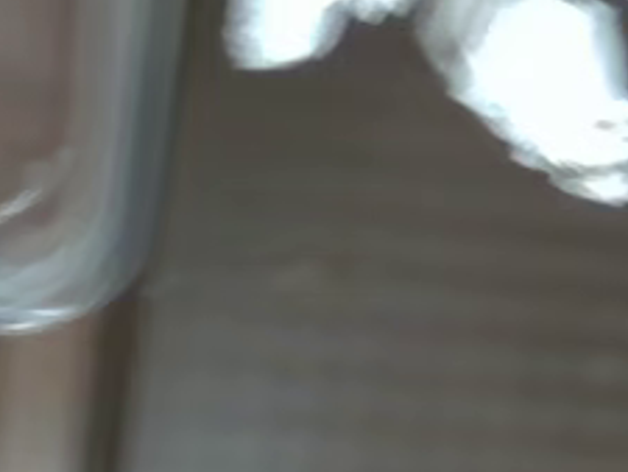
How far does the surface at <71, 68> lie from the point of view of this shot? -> Maybe 27.1cm.
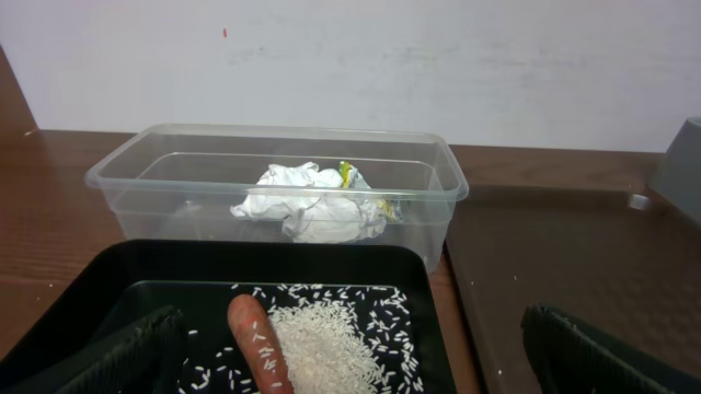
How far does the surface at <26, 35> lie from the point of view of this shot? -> Maybe 53.7cm.
